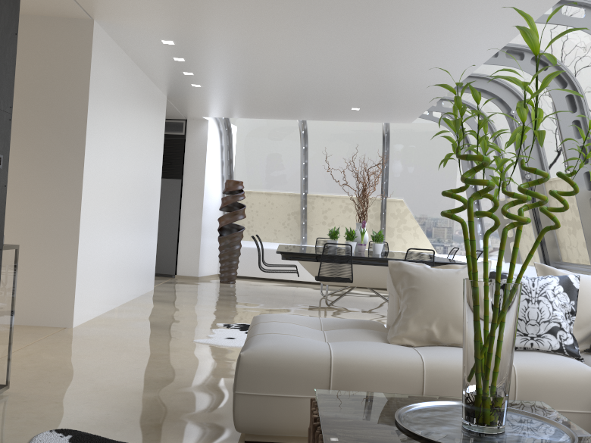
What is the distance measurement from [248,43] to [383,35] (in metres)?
1.43

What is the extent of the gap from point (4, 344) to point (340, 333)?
1.93m

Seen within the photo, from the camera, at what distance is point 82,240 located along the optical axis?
6.46 m

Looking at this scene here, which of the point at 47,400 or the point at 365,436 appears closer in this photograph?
the point at 365,436

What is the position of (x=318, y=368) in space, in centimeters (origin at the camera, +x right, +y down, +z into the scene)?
(11, 72, 327)

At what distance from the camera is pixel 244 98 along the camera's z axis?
987cm

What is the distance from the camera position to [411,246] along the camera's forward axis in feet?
41.9

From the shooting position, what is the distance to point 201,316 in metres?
7.64

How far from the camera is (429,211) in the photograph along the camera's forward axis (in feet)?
41.2

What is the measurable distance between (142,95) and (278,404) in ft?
20.1

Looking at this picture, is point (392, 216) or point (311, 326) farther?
point (392, 216)

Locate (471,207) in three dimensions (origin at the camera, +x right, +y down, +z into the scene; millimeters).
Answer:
(610, -47, 2307)

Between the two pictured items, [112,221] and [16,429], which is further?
[112,221]

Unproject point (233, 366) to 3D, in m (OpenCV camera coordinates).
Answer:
(-0.47, 1.09, 5.10)

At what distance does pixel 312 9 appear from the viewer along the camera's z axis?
18.4 ft

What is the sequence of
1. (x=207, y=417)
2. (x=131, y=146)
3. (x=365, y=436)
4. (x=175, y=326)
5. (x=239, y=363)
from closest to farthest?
(x=365, y=436) → (x=239, y=363) → (x=207, y=417) → (x=175, y=326) → (x=131, y=146)

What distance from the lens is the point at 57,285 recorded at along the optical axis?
6.35 metres

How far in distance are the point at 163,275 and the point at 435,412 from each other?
10362 millimetres

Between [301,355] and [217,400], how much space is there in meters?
1.02

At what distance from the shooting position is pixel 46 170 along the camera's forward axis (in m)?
6.35

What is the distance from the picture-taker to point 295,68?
775 cm

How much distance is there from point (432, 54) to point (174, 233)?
6.91 meters

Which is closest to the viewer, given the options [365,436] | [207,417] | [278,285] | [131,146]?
[365,436]
